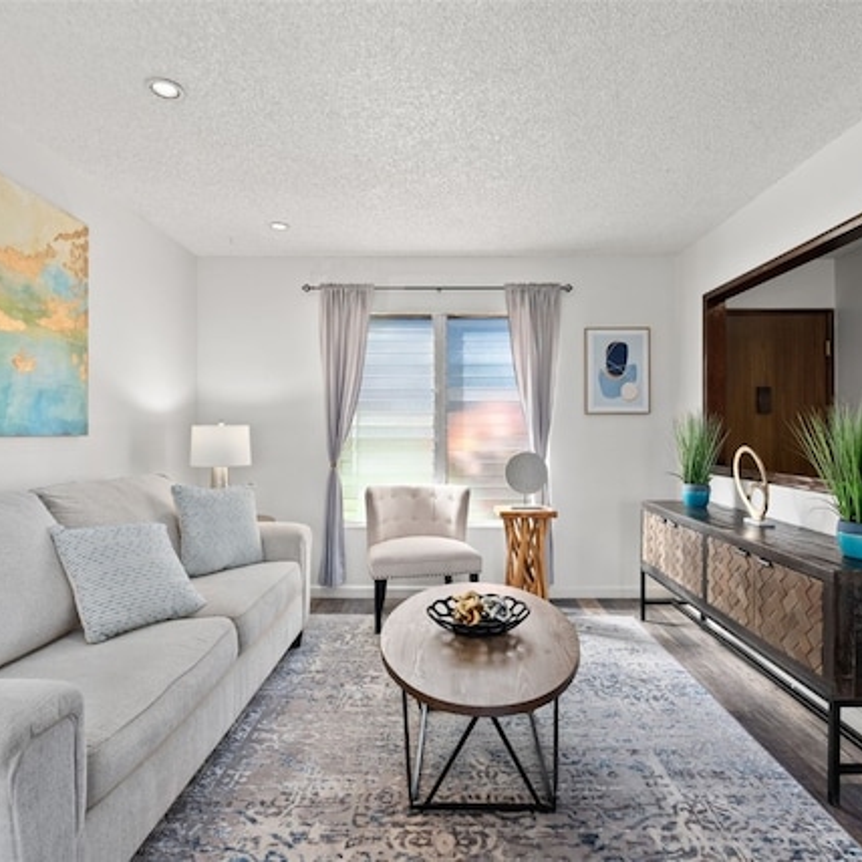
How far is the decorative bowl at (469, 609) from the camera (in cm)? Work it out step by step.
Edge pixels: (426, 609), (525, 620)
Physical size ≈ 38.2 cm
Size in the image = √((525 − 426)² + (620 − 609)²) = 100 px
Focal length ≈ 540 px
Distance = focal length × physical size / size in the image = 540 × 38.2 / 100 = 206.3 cm
